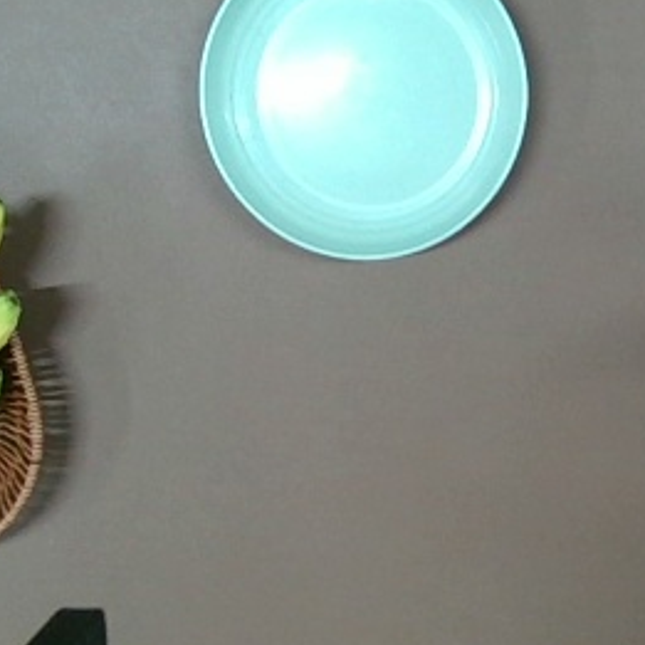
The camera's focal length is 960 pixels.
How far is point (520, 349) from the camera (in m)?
0.632
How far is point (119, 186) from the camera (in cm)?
61.5
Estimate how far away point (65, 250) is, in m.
0.624
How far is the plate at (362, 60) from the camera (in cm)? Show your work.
Actual size ≈ 19.7 cm
Edge pixels: (201, 91), (527, 91)
Apparent size = 527 - 201 = 326 px
Distance = focal length × actual size / apparent size = 960 × 19.7 / 326 = 58.0 cm
